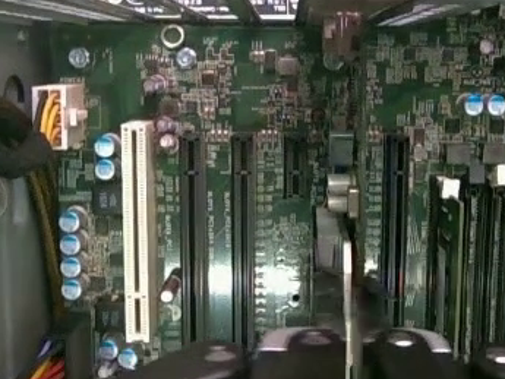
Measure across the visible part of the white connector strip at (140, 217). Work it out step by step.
Physical size ≈ 8.7 cm
Edges: (138, 120), (144, 342)
Size in the image = √((144 − 138)² + (342 − 120)²) = 222 px
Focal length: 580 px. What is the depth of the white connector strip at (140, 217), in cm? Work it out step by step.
Distance from the camera = focal length × physical size ÷ size in the image = 580 × 8.7 ÷ 222 = 22.7 cm
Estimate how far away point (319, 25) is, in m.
0.230
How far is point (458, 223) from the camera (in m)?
0.211
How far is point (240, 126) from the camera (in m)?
0.232
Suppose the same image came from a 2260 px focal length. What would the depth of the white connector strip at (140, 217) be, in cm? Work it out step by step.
Distance from the camera = focal length × physical size ÷ size in the image = 2260 × 8.7 ÷ 222 = 88.6 cm
